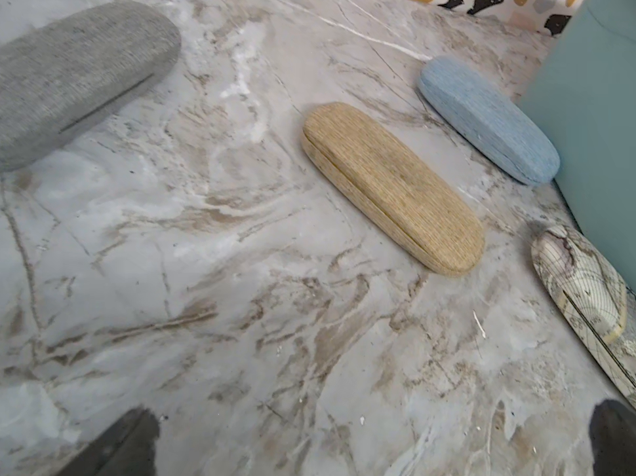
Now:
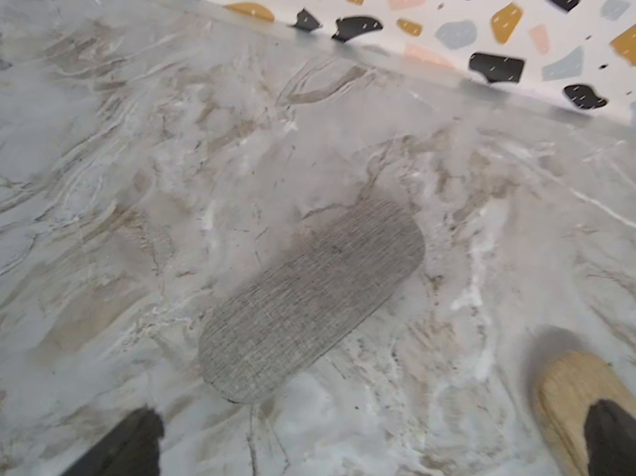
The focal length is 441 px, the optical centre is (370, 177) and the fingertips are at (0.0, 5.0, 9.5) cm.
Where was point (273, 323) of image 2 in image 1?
[7, 81]
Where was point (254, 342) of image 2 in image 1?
out of view
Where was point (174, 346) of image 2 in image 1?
out of view
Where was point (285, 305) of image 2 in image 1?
[20, 68]
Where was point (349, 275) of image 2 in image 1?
[97, 48]
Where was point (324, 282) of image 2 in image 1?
[67, 52]
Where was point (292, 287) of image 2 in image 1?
[26, 55]
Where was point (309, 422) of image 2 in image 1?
[78, 188]
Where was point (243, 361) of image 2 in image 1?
out of view
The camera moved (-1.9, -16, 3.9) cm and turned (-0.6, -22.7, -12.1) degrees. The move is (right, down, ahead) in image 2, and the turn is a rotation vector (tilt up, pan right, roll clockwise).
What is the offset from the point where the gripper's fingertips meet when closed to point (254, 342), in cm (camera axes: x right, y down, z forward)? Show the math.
Same point in image 1: out of view, so can't triangulate
Estimated depth ≈ 24.9 cm
Right of the camera ≈ -6.6 cm
Down from the camera ≈ 8.7 cm
From the fingertips = (right, down, depth) − fingertips = (-6.6, 8.7, 24.9) − (0.0, 5.0, 9.5) = (-6.6, 3.7, 15.4) cm
Between the fingers? no
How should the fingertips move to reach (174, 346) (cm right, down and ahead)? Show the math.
Same point in image 1: out of view, so can't triangulate
Estimated depth ≈ 27.3 cm
Right of the camera ≈ -12.1 cm
Down from the camera ≈ 9.8 cm
From the fingertips = (right, down, depth) − fingertips = (-12.1, 9.8, 27.3) − (0.0, 5.0, 9.5) = (-12.1, 4.8, 17.8) cm
Between the fingers? no
